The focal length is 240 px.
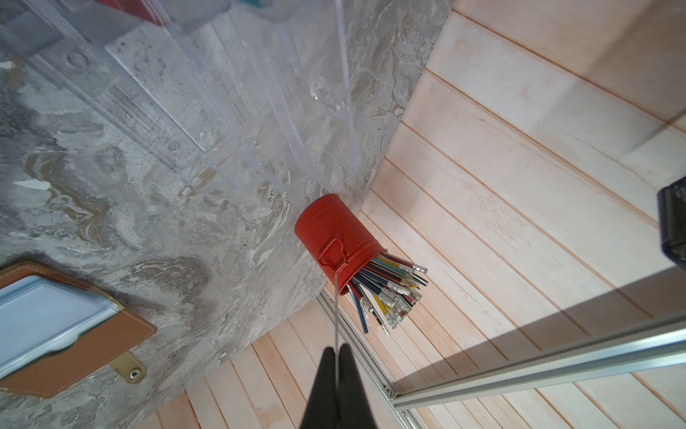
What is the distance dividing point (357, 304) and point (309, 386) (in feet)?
1.721

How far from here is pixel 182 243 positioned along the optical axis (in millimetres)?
246

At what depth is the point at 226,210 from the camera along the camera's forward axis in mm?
254

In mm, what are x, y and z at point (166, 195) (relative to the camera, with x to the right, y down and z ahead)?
(-139, -20, 197)

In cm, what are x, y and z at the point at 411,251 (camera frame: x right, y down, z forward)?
(15.7, 5.9, 50.0)

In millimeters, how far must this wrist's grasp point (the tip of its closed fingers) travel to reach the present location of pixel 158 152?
176

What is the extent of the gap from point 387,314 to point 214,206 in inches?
9.27

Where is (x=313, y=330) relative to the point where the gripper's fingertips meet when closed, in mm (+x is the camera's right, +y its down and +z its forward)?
(-73, 288, 707)

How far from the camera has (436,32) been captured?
27.6 cm

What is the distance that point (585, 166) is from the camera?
0.267 meters

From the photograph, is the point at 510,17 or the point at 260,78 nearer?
the point at 260,78

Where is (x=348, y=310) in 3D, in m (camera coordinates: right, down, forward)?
(0.042, 0.274, 0.792)

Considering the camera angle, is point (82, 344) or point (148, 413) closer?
point (82, 344)

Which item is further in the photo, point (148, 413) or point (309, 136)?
point (148, 413)

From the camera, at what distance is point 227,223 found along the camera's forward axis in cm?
26.7

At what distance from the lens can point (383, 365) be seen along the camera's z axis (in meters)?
0.753

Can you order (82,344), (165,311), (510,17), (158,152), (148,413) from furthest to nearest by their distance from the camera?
(148,413), (165,311), (510,17), (82,344), (158,152)

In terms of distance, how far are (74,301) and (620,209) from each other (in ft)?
1.729

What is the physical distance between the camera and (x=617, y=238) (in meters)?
0.271

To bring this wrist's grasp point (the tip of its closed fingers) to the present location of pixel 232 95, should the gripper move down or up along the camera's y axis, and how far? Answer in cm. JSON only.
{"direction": "up", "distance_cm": 13.8}

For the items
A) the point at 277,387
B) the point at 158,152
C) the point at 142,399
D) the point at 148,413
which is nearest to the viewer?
the point at 158,152

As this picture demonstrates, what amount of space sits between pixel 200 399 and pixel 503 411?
0.708m

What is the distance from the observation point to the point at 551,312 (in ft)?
1.148

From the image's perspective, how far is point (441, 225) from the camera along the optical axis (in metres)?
0.425

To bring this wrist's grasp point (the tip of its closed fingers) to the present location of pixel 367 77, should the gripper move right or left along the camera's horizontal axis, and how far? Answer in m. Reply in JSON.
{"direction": "right", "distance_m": 0.034}

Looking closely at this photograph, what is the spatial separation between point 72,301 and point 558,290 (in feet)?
1.763

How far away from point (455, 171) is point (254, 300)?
417mm
